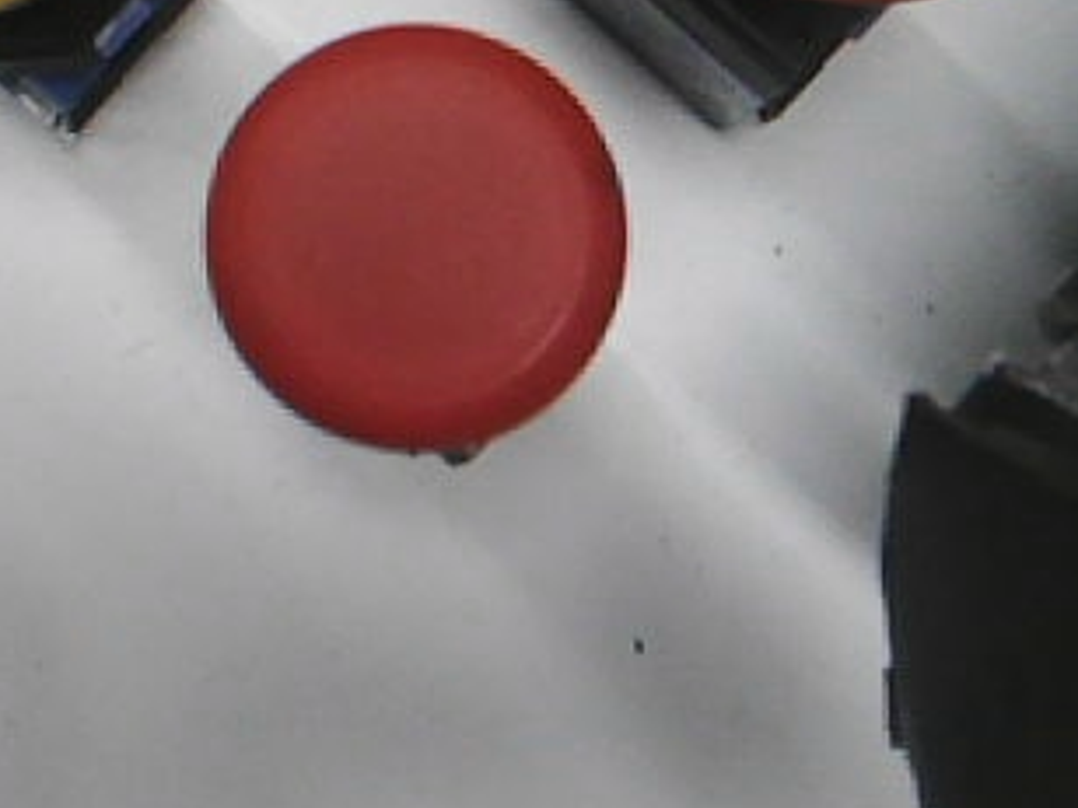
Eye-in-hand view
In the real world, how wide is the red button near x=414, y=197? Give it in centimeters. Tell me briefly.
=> Close to 3.8 centimetres.
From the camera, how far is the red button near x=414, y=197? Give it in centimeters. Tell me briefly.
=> Close to 15.4 centimetres.
